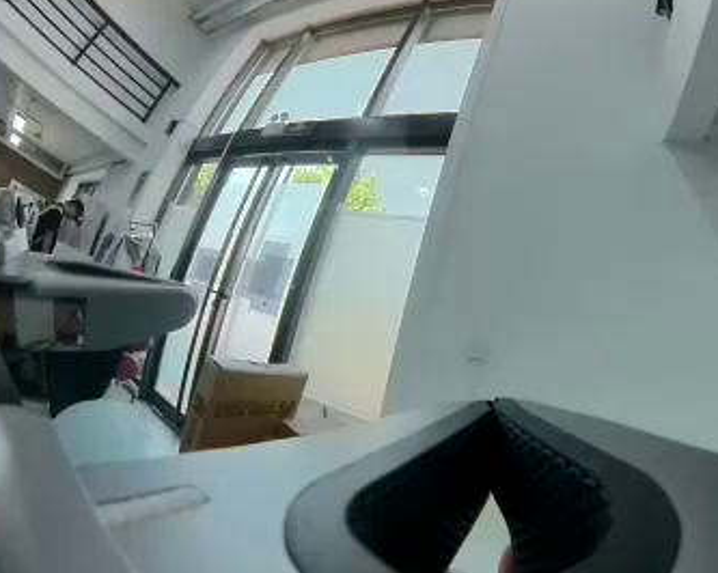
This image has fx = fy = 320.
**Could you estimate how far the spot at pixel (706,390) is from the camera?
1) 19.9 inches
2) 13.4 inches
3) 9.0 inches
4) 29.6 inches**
4) 29.6 inches

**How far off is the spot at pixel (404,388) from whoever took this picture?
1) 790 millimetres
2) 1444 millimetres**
2) 1444 millimetres

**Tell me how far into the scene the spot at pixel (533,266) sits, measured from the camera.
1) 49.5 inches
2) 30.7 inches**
1) 49.5 inches

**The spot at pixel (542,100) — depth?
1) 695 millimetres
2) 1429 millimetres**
2) 1429 millimetres

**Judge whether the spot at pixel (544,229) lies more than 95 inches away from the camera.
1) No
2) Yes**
1) No

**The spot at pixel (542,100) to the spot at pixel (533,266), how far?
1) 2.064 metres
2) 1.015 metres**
2) 1.015 metres

